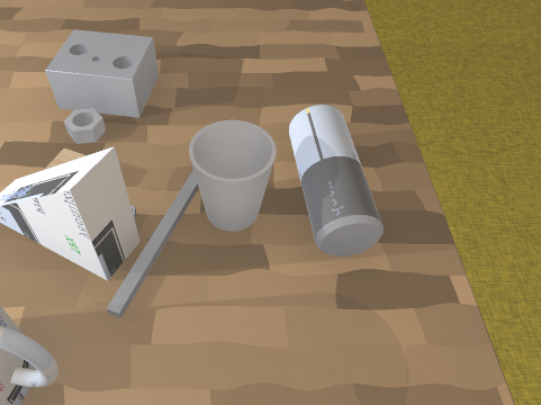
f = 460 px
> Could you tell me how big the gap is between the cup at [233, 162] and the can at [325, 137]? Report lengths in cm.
3.3 centimeters
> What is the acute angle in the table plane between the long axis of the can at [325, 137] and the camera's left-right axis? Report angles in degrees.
82°
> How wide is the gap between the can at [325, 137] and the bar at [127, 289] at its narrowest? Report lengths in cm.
6.6 centimeters
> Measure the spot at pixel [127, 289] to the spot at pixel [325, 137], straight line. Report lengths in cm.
20.1 centimeters
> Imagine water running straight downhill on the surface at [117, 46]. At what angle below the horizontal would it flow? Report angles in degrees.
0°
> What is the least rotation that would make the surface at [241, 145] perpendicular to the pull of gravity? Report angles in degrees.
82°
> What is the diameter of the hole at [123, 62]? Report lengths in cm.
2.1 centimeters
